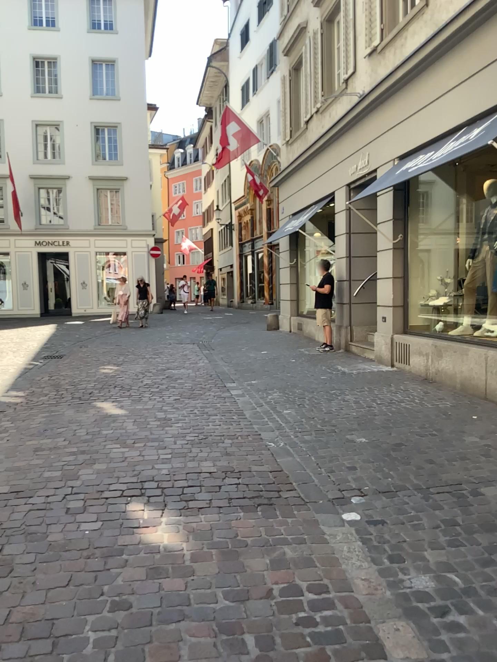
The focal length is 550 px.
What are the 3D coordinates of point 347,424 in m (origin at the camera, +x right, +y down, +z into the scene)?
(0.88, 0.86, 4.96)

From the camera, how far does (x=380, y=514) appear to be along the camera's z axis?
10.2 ft

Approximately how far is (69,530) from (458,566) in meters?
1.93

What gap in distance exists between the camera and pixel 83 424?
16.0 ft

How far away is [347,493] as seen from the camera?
3.41 meters

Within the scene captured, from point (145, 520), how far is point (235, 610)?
0.97m

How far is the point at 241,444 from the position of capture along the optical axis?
14.6ft

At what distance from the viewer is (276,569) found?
2.50 metres

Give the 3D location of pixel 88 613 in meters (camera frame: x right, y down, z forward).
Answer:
(-0.63, 1.12, 2.17)

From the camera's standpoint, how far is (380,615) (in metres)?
2.17

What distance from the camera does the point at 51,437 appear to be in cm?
451

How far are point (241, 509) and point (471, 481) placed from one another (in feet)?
4.98

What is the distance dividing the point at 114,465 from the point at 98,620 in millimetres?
1796

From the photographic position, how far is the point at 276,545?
8.92 feet

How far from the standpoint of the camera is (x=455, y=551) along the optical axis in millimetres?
2672

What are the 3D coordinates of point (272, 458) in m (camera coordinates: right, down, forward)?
(0.17, 0.96, 4.12)
